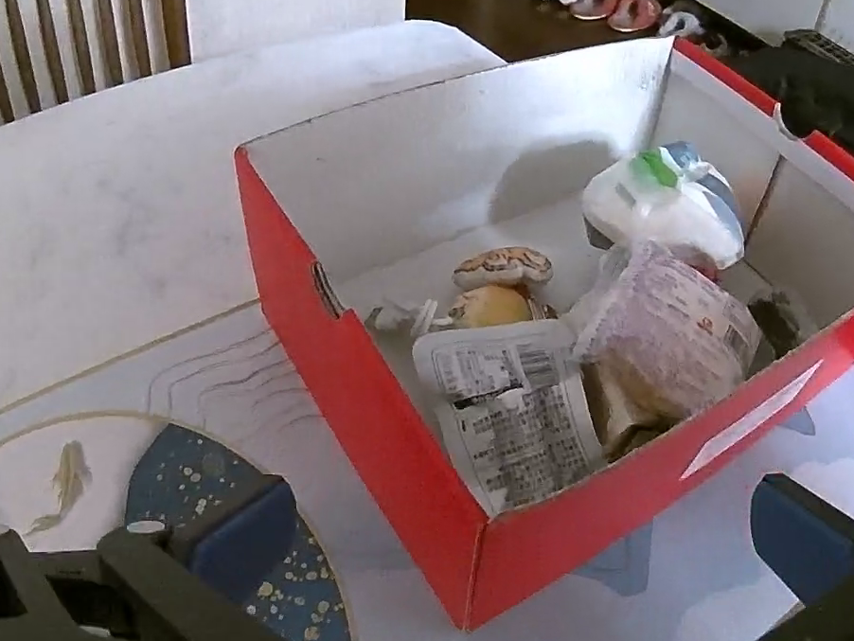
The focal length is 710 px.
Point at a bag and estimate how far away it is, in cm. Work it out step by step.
Position in the image: (664, 211)
Endpoints: (591, 181), (738, 215)
Apparent size = sqrt((738 - 591)**2 + (215 - 181)**2) = 151 px
Physical size ~ 7.6 cm
Depth = focal length * physical size / apparent size = 710 * 7.6 / 151 = 35.7 cm
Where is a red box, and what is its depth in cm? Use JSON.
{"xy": [390, 401], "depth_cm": 22.0}
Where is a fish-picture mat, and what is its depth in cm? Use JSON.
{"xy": [59, 485], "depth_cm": 27.7}
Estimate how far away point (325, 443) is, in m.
0.316
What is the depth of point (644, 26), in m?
2.261
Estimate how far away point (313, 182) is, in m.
0.325
